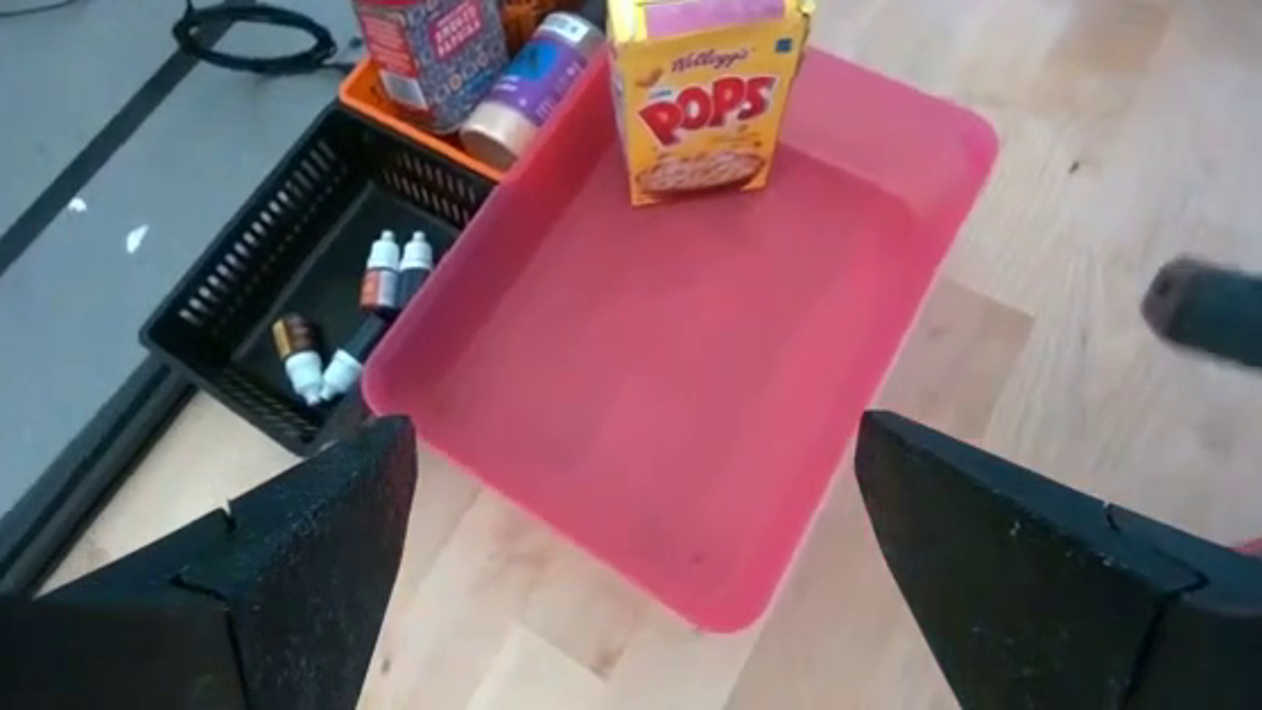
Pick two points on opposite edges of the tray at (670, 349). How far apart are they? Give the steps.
Real span ≈ 25.7 cm
Edge pixels: (544, 518), (849, 66)
Span in the image = sqrt((849 - 544)^2 + (518 - 66)^2) = 545 px
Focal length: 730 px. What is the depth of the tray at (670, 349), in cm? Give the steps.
Depth = focal length * real span / span in the image = 730 * 25.7 / 545 = 34.4 cm
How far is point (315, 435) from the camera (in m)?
0.340
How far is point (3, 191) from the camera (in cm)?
151.5
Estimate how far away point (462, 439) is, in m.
0.362
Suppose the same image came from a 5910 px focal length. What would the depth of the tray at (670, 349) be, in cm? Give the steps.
Depth = focal length * real span / span in the image = 5910 * 25.7 / 545 = 278.7 cm
